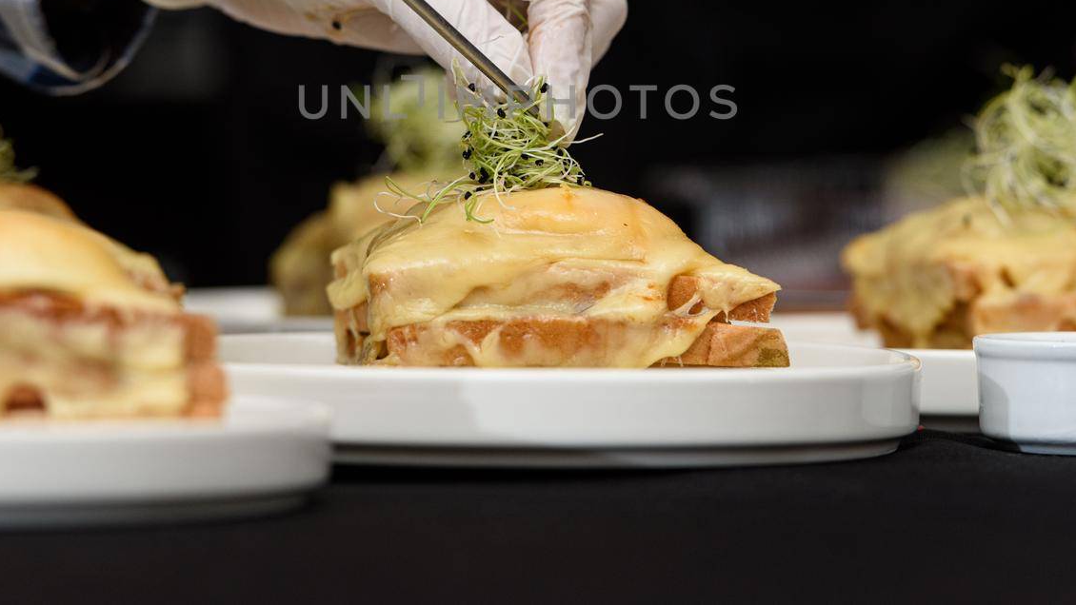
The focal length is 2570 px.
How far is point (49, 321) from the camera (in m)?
0.634
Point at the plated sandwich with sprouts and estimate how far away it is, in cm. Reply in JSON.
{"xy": [539, 269], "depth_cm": 75.0}
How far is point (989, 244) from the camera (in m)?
0.881
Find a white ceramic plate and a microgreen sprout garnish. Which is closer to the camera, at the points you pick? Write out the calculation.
White ceramic plate: pixel (590, 406), depth ≈ 66.9 cm
Microgreen sprout garnish: pixel (501, 157), depth ≈ 79.2 cm
Compare the depths: 66.9 < 79.2
Answer: white ceramic plate
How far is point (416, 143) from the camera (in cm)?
113.6
